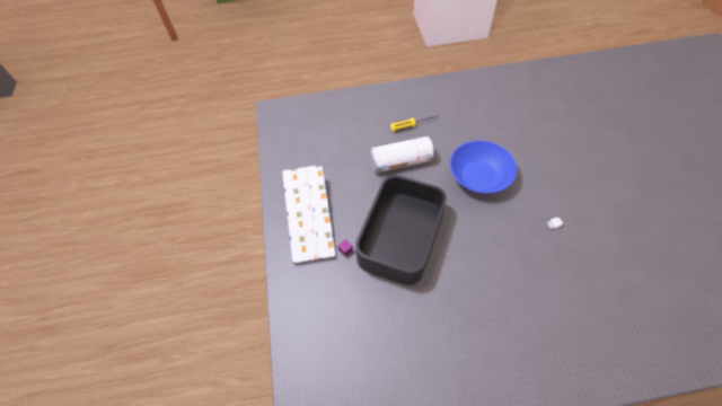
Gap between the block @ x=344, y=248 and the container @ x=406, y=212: 1.1 cm
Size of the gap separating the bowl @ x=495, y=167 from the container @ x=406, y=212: 5.2 cm
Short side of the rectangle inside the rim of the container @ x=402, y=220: 12.2 cm
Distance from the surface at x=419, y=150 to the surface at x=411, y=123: 11.2 cm
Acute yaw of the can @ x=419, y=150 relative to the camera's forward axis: 79°
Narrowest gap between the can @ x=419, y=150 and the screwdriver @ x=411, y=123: 6.0 cm
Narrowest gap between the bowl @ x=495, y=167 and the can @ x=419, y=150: 3.6 cm
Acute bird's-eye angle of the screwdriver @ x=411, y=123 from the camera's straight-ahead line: 76°
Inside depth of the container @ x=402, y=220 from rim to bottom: 5.4 cm
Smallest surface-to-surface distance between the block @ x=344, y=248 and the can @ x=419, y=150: 17.5 cm
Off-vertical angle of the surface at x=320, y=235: 78°
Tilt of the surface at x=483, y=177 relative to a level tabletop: 0°
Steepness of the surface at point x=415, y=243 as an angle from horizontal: 0°
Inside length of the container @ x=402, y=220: 18.6 cm
